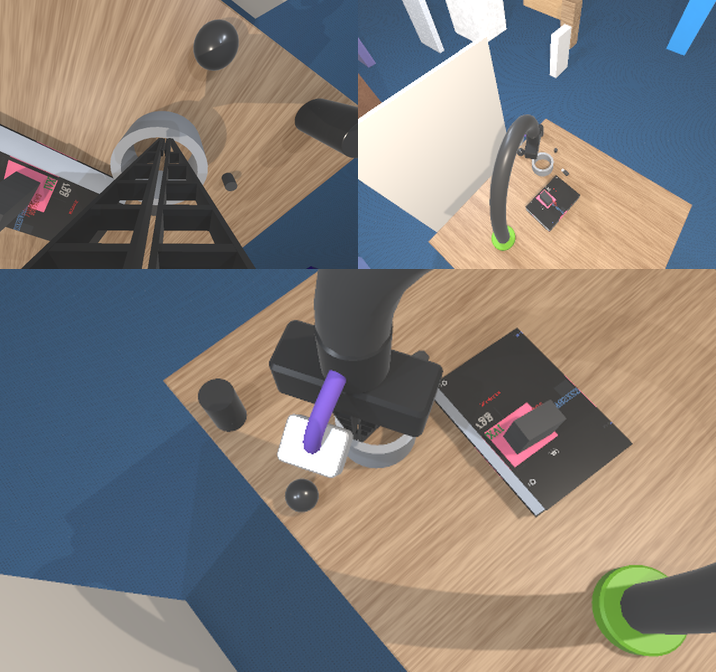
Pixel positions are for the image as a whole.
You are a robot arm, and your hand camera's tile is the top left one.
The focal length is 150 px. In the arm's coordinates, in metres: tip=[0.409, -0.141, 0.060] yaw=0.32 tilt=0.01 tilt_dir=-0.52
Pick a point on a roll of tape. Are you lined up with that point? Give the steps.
Roll of tape: at (162, 129)
Spot straight below the gripper: (166, 136)
Gap right in the image ≈ -0.003 m
Gap up in the image ≈ 0.007 m
Image right, in the arm's axes = (cos(yaw), sin(yaw)) = (cos(0.32), sin(0.32)) = (0.949, 0.315)
Image up, in the arm's axes = (-sin(yaw), cos(yaw)) = (-0.315, 0.949)
Move = gap right · image right + gap up · image up = -0.003 · (0.949, 0.315) + 0.007 · (-0.315, 0.949) = (-0.005, 0.006) m
Target = tip + move = (0.409, -0.141) + (-0.005, 0.006) = (0.404, -0.135) m
Length of the move = √((-0.005)² + 0.006²) = 0.008 m
Lined up (within 0.02 m)? 0.008 < 0.02, so yes
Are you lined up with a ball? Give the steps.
Ball: at (216, 45)
Spot straight below the gripper: (166, 136)
Gap right in the image ≈ 0.038 m
Gap up in the image ≈ 0.071 m
Image right, in the arm's axes = (cos(yaw), sin(yaw)) = (cos(0.32), sin(0.32)) = (0.949, 0.315)
Image up, in the arm's axes = (-sin(yaw), cos(yaw)) = (-0.315, 0.949)
Move = gap right · image right + gap up · image up = 0.038 · (0.949, 0.315) + 0.071 · (-0.315, 0.949) = (0.014, 0.079) m
Target = tip + move = (0.409, -0.141) + (0.014, 0.079) = (0.423, -0.062) m
Length of the move = √(0.014² + 0.079²) = 0.080 m
Lined up (within 0.02 m)? 0.080 ≥ 0.02, so no
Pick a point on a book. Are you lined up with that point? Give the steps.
Book: at (55, 186)
Spot straight below the gripper: (166, 136)
Gap right in the image ≈ -0.133 m
Gap up in the image ≈ -0.073 m
Image right, in the arm's axes = (cos(yaw), sin(yaw)) = (cos(0.32), sin(0.32)) = (0.949, 0.315)
Image up, in the arm's axes = (-sin(yaw), cos(yaw)) = (-0.315, 0.949)
Move = gap right · image right + gap up · image up = -0.133 · (0.949, 0.315) + (-0.073) · (-0.315, 0.949) = (-0.103, -0.111) m
Target = tip + move = (0.409, -0.141) + (-0.103, -0.111) = (0.306, -0.252) m
Length of the move = √((-0.103)² + (-0.111)²) = 0.151 m
Lined up (within 0.02 m)? 0.151 ≥ 0.02, so no
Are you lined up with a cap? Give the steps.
Cap: at (229, 182)
Spot straight below the gripper: (166, 136)
Gap right in the image ≈ 0.078 m
Gap up in the image ≈ -0.080 m
Image right, in the arm's axes = (cos(yaw), sin(yaw)) = (cos(0.32), sin(0.32)) = (0.949, 0.315)
Image up, in the arm's axes = (-sin(yaw), cos(yaw)) = (-0.315, 0.949)
Move = gap right · image right + gap up · image up = 0.078 · (0.949, 0.315) + (-0.080) · (-0.315, 0.949) = (0.099, -0.051) m
Target = tip + move = (0.409, -0.141) + (0.099, -0.051) = (0.508, -0.192) m
Length of the move = √(0.099² + (-0.051)²) = 0.111 m
Lined up (within 0.02 m)? 0.111 ≥ 0.02, so no
